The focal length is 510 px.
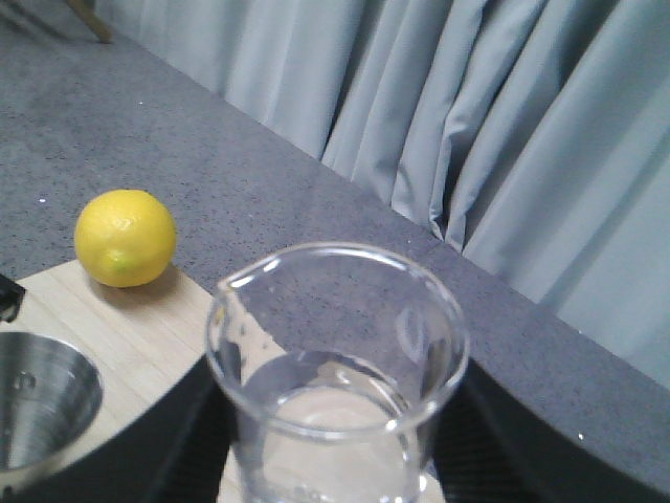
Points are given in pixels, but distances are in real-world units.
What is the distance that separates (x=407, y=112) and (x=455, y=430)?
578 mm

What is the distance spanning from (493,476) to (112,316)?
32.4cm

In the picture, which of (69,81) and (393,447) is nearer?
(393,447)

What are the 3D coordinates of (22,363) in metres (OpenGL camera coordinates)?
(-0.156, -0.060, -0.255)

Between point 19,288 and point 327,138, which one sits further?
point 327,138

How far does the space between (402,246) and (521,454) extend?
53.5cm

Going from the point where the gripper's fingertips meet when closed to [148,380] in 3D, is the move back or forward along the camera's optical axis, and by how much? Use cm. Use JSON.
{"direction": "forward", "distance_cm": 20.3}

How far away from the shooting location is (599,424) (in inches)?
18.42

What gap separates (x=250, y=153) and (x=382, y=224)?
19.5 centimetres

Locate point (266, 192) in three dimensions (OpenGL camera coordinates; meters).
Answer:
(-0.085, 0.056, -0.599)

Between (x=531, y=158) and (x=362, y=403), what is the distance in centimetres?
49.0

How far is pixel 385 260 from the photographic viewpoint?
0.357 ft

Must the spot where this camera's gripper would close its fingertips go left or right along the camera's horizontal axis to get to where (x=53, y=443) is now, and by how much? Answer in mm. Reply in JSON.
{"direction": "left", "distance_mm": 138}

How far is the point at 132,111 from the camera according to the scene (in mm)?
644

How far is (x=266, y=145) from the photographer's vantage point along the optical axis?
2.300ft

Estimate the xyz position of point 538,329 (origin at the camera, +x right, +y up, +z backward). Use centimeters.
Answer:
(21.8, -9.7, -56.4)

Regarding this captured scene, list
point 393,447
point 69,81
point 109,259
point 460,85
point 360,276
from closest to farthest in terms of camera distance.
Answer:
point 393,447, point 360,276, point 109,259, point 460,85, point 69,81

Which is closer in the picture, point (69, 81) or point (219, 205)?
point (219, 205)

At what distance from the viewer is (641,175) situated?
21.52 inches

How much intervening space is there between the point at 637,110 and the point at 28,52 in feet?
2.40

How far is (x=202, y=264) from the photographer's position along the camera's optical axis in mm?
453

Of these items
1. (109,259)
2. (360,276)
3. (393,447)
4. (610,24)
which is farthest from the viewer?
(610,24)

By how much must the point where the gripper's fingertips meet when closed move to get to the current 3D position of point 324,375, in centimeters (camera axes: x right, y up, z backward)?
(-0.4, -0.2, -0.9)

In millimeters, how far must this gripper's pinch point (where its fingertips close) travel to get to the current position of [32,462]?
209

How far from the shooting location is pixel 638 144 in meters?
0.53

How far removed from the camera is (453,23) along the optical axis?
54.8 centimetres

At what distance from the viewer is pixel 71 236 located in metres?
0.43
